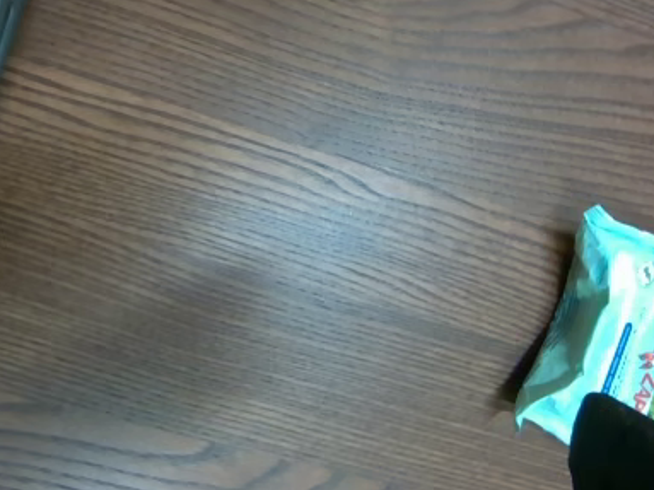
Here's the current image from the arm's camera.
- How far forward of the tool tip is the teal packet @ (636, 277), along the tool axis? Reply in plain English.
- Counting only the direction the gripper points, the teal packet @ (636, 277) is ahead of the jaw tips by 17.4 centimeters.
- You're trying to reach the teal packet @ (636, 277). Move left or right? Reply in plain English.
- To center on the teal packet @ (636, 277), the arm must translate right.
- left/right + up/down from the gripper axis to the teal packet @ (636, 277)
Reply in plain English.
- The sideways and vertical offset from the gripper's axis to the teal packet @ (636, 277) is 18.9 centimeters right and 7.6 centimeters down.
